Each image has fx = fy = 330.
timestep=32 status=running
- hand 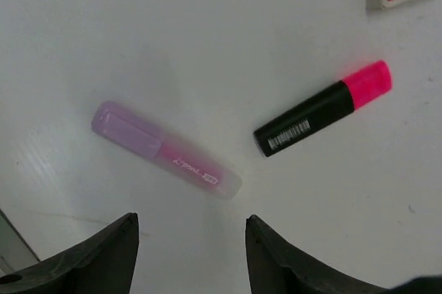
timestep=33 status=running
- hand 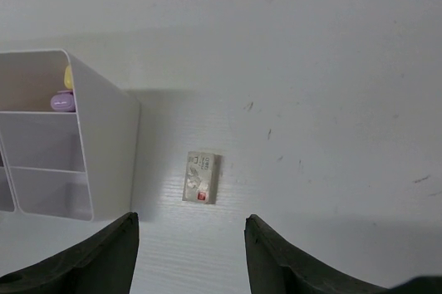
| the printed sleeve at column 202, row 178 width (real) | 3 cm. |
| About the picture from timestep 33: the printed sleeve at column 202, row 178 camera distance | 35 cm. |
